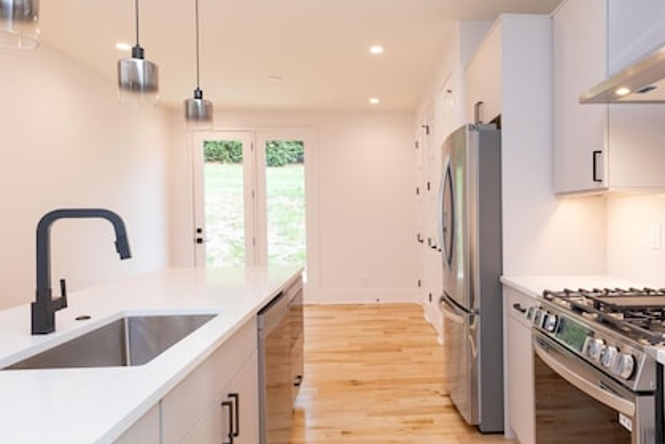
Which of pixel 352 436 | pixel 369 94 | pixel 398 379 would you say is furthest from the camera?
pixel 369 94

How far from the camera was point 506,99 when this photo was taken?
103 inches

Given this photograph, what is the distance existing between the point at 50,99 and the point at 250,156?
2.75 meters

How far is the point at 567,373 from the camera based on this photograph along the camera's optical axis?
150 cm

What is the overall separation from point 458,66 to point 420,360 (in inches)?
92.5

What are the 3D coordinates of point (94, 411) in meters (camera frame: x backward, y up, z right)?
(-0.92, -0.33, -0.41)

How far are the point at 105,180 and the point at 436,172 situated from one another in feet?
11.0

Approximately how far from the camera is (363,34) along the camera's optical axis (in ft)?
13.1

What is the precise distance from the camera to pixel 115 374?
114 centimetres

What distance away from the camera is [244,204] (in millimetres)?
7041

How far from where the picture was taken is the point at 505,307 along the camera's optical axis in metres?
2.61

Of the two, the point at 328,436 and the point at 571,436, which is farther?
the point at 328,436

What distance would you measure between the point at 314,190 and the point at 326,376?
3.53 m

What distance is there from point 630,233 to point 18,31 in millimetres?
2566

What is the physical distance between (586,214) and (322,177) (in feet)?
15.2

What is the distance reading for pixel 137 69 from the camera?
7.93 feet

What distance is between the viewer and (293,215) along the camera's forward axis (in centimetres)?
699

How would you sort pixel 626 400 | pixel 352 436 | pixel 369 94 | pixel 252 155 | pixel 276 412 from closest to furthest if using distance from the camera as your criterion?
1. pixel 626 400
2. pixel 276 412
3. pixel 352 436
4. pixel 369 94
5. pixel 252 155

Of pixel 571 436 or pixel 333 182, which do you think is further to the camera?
pixel 333 182

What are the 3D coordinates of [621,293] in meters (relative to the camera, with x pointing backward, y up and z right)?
(-1.83, -0.28, 1.13)

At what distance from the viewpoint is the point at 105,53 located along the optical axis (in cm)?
474

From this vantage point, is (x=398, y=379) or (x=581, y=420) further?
(x=398, y=379)

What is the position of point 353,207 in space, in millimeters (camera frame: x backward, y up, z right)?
(-6901, 194, 320)
